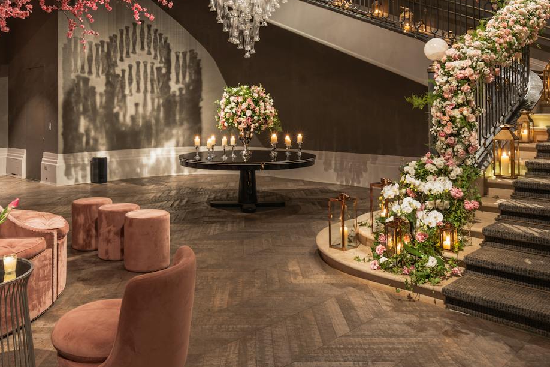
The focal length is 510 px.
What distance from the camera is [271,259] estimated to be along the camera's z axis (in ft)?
16.7

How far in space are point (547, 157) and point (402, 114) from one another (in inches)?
143

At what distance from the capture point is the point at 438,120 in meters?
4.73

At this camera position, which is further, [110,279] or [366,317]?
[110,279]

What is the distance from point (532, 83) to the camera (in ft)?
21.2

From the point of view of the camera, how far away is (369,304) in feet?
13.2

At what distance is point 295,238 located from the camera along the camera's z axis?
5856 millimetres

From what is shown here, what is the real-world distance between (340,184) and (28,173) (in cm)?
634

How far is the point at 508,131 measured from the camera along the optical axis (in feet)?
17.6

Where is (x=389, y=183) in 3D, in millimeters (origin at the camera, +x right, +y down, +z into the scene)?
(1063, -30, 4919)

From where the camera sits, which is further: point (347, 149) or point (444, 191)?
point (347, 149)

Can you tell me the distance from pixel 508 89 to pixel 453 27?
3.39m

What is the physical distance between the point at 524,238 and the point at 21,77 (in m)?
9.78

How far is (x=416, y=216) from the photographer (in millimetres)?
4438

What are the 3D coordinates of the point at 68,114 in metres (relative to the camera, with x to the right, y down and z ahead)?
(-3.96, -1.34, 9.42)

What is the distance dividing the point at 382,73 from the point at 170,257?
559 cm

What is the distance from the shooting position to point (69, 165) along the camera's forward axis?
31.4 ft

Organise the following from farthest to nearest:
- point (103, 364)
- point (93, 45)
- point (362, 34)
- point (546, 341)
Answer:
point (93, 45) > point (362, 34) > point (546, 341) > point (103, 364)

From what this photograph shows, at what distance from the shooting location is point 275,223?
654 cm

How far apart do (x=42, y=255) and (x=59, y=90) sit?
21.3 ft

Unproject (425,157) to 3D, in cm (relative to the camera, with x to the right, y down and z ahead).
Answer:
(138, -27, 482)

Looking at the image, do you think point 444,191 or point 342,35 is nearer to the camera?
point 444,191

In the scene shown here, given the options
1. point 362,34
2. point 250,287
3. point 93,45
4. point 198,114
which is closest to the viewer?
point 250,287
